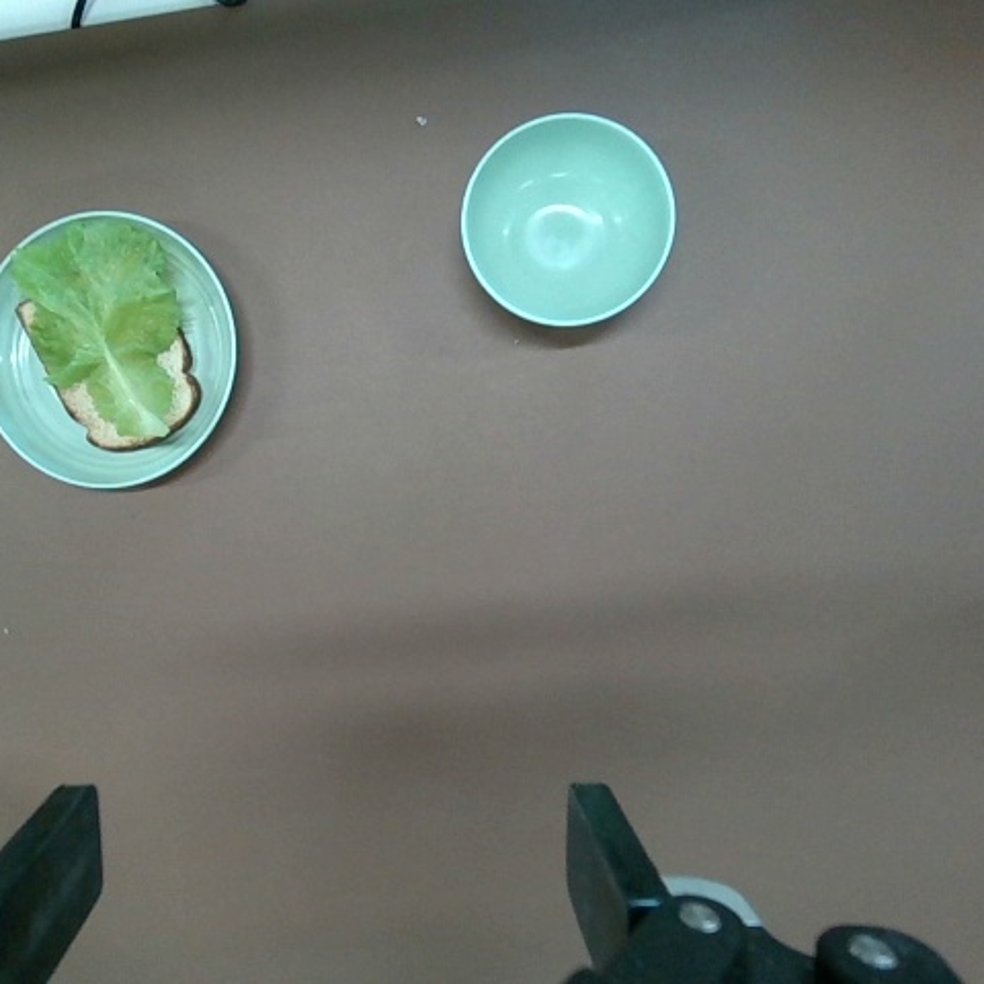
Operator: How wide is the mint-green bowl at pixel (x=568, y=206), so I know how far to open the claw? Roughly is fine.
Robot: I'd put it at 13 cm.
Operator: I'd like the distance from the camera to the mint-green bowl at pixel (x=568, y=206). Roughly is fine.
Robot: The mint-green bowl at pixel (x=568, y=206) sits about 54 cm away.
